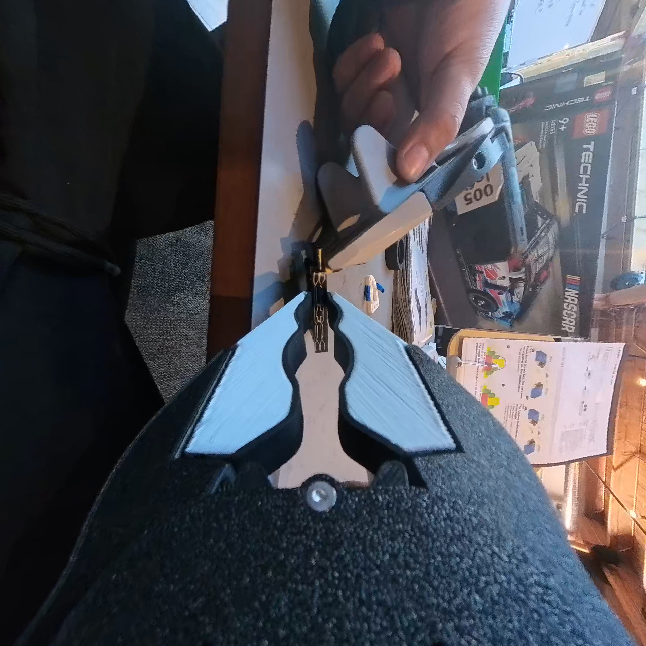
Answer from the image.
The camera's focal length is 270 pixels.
Looking at this photo, is the spot at pixel 510,232 or the spot at pixel 68,151 farther from where the picture was taken?
spot at pixel 510,232
Which is nearest the camera out of the spot at pixel 515,455 and the spot at pixel 62,529?
spot at pixel 515,455
How much distance separates the camera from the spot at pixel 24,382 (metres)? Digits only.
0.13
Can you tell how far the spot at pixel 125,31 is from the camera (metres)? Digits only.
0.15
What distance separates the spot at pixel 418,512 from the spot at pixel 68,151 (metres)? Digits only.
0.21
From the camera, how far is the spot at pixel 418,512 (metres)? Digits only.
0.05
distance the spot at pixel 125,31 and the spot at pixel 510,232
Measure in metres. Digits only.
0.28
